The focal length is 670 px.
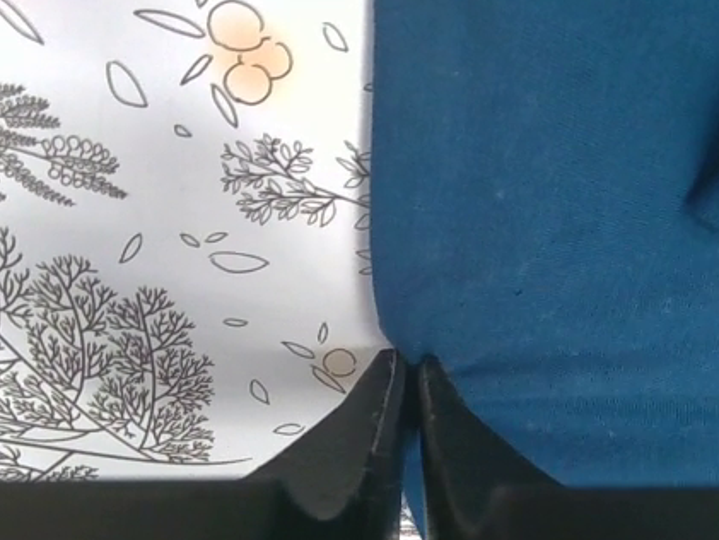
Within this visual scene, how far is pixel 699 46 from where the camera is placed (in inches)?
4.68

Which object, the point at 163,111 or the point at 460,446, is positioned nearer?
the point at 460,446

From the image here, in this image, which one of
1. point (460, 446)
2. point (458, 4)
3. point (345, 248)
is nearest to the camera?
point (460, 446)

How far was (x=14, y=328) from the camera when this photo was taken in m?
0.143

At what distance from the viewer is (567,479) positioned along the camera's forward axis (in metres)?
0.161

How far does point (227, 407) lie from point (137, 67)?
0.243 ft

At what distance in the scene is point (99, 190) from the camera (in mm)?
132

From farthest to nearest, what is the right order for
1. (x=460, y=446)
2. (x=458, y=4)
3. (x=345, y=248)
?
(x=345, y=248) → (x=458, y=4) → (x=460, y=446)

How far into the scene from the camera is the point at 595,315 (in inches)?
5.54

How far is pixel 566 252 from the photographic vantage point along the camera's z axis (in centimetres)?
13.6

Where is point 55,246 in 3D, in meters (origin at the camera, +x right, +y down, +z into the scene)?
(-0.059, -0.004, 0.136)

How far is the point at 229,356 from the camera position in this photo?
0.148 metres

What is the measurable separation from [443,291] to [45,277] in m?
0.080

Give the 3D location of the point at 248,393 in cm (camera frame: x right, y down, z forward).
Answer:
(-2.5, 2.8, 15.2)

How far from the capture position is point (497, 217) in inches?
5.27

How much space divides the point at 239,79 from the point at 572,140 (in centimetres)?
6.4

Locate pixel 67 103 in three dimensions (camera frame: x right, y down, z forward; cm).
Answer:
(-5.2, -3.0, 12.5)

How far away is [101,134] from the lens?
127mm

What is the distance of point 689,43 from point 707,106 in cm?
1.3

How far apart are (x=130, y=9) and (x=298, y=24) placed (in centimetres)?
2.8

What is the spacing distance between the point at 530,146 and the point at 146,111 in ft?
0.236

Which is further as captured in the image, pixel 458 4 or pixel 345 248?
pixel 345 248
